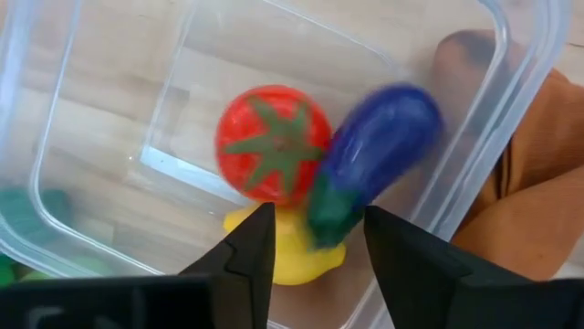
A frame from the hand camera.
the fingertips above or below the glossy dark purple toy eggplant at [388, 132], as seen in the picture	Below.
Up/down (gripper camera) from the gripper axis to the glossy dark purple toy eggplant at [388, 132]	Up.
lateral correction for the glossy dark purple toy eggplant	Right 0.027 m.
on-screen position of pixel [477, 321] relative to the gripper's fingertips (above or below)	Below.
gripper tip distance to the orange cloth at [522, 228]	0.082 m.
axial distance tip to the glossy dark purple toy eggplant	0.014 m.
